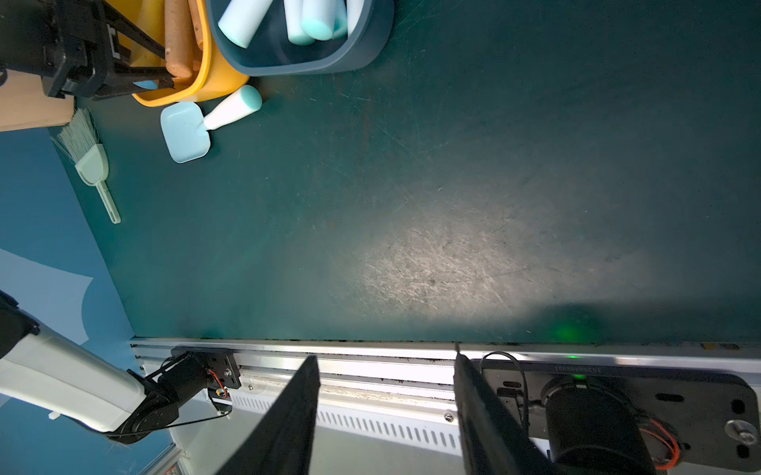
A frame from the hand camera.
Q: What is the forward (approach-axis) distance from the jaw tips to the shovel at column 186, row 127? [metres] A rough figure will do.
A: 0.32 m forward.
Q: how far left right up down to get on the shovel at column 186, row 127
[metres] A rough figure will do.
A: Roughly 0.28 m left and 0.04 m up.
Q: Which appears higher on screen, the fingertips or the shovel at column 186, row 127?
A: The shovel at column 186, row 127 is higher in the camera image.
